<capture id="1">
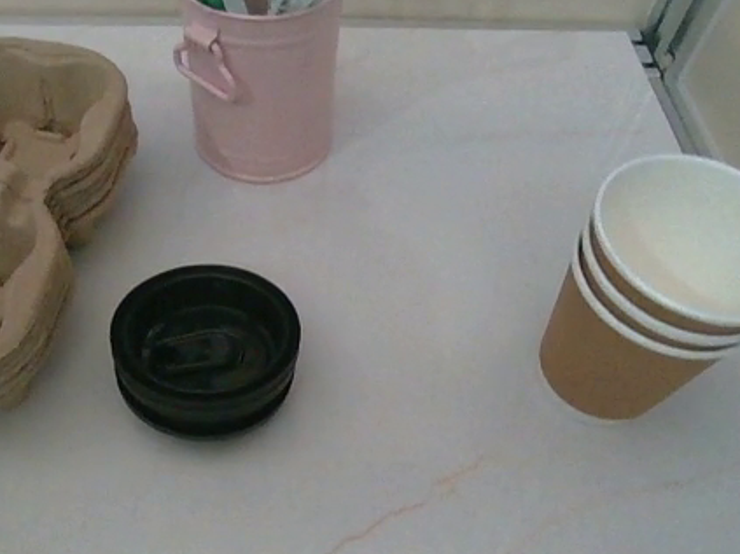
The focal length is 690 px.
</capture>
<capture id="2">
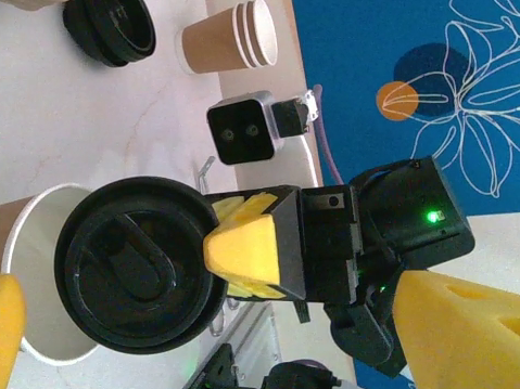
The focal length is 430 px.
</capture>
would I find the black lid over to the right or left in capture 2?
left
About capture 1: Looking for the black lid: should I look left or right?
left
